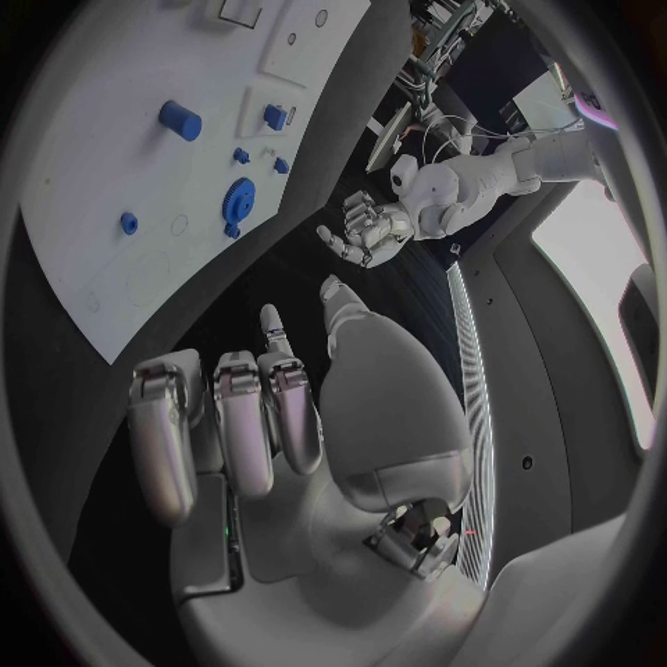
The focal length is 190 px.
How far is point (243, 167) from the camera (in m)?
0.203
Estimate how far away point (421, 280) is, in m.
1.930
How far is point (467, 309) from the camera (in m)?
2.100
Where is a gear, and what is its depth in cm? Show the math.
Position in the image: (238, 204)
Edge pixels: (227, 235), (246, 178)
Apparent span = √((246 − 227)² + (235 − 178)²) = 60 px
Real span ≈ 7.6 cm
Depth = focal length × real span / apparent span = 190 × 7.6 / 60 = 24.1 cm
